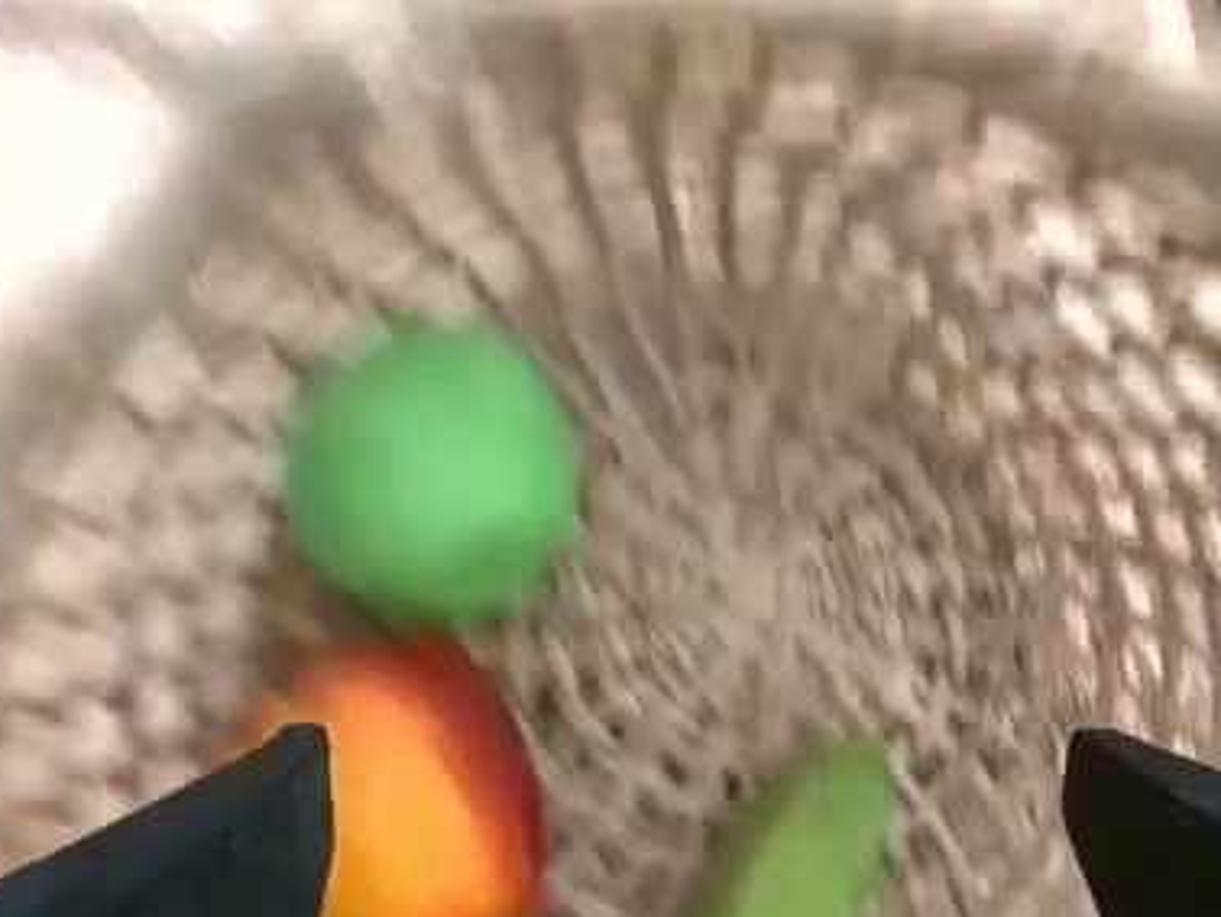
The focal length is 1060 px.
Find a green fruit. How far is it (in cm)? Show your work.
Position in the image: (435, 464)
Edge pixels: (289, 474), (581, 474)
Size in pixels = 581 − 289 = 292 px
Real size ≈ 7.6 cm
Depth = focal length × real size / size in pixels = 1060 × 7.6 / 292 = 27.6 cm
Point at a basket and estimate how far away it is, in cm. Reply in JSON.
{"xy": [1112, 429], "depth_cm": 31.6}
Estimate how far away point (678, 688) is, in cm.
33.1
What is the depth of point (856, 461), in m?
0.359
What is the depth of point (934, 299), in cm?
33.7
